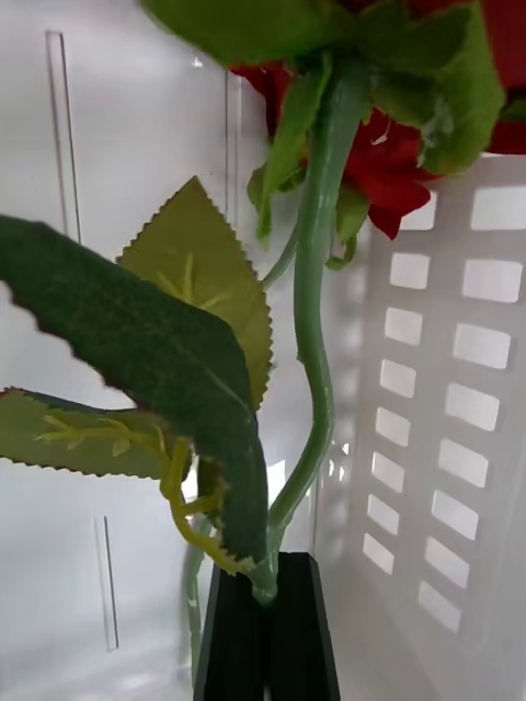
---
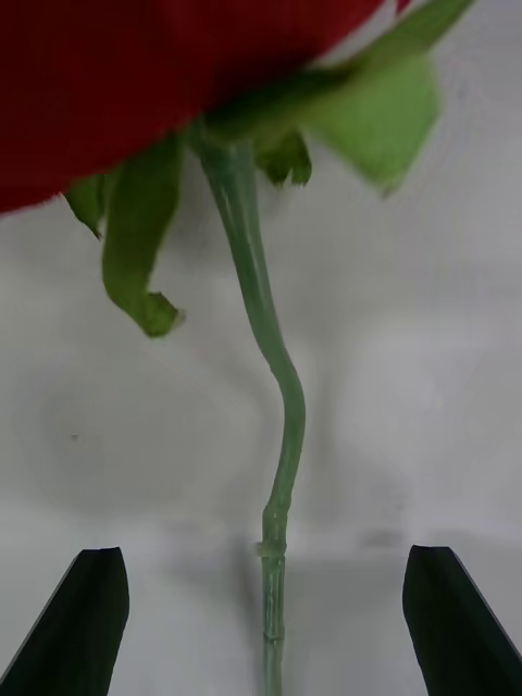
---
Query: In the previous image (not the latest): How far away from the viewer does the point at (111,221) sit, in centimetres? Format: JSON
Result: {"answer_cm": 15.4}
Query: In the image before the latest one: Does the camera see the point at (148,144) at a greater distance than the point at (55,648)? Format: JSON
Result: {"answer": false}
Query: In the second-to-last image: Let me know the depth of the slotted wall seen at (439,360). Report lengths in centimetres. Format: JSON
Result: {"answer_cm": 18.4}
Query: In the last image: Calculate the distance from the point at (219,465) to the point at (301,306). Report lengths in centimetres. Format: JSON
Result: {"answer_cm": 4.6}
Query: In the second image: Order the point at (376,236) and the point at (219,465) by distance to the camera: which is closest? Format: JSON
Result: {"answer": "point at (376,236)"}
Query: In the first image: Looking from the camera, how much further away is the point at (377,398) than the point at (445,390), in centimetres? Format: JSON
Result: {"answer_cm": 3.3}
